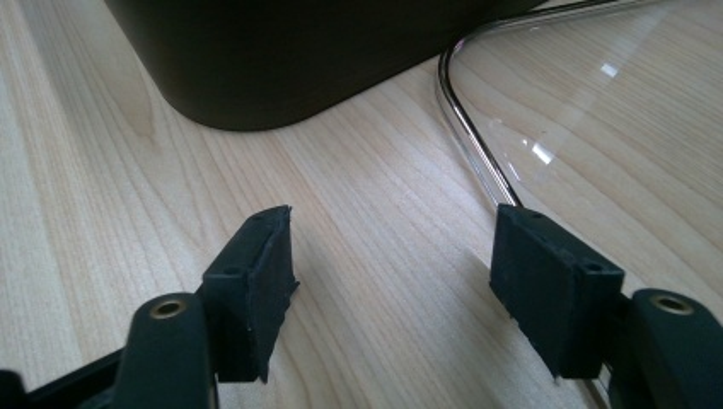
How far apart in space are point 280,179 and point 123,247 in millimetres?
51

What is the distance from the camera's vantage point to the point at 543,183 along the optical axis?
4.82 inches

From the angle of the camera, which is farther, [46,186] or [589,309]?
[46,186]

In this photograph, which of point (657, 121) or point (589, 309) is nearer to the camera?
point (589, 309)

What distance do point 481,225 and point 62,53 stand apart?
0.604ft

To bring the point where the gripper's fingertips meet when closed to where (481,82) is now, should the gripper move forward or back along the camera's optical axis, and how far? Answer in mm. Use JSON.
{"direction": "forward", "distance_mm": 35}

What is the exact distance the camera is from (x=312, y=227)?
114 mm

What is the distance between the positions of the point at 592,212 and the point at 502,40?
8.8 cm

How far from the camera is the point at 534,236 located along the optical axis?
0.244ft

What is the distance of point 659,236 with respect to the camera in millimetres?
112

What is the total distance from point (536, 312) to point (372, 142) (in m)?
0.08

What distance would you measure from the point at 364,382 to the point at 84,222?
99 mm

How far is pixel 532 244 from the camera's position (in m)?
0.07

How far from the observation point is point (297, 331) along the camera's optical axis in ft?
0.32

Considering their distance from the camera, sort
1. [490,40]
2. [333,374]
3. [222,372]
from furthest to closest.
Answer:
[490,40], [333,374], [222,372]

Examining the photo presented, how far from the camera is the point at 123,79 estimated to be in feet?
0.49

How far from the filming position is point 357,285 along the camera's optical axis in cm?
10.5

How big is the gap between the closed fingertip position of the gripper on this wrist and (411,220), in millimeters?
9

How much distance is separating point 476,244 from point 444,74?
0.241 ft

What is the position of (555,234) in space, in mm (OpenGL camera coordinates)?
(39, -6, -74)

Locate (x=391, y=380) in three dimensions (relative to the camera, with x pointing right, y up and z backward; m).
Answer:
(0.008, -0.044, -0.092)

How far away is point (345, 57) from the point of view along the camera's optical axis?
4.92 inches

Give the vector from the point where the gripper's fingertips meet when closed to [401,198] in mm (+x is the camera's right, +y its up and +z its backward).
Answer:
(4, 11, -7)

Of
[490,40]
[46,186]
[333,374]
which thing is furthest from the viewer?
[490,40]

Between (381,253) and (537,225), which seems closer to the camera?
(537,225)

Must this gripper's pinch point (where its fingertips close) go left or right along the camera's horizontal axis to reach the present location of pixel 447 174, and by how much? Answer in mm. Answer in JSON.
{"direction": "right", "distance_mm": 20}

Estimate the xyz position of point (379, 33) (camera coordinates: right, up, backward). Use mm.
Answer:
(7, 59, -126)
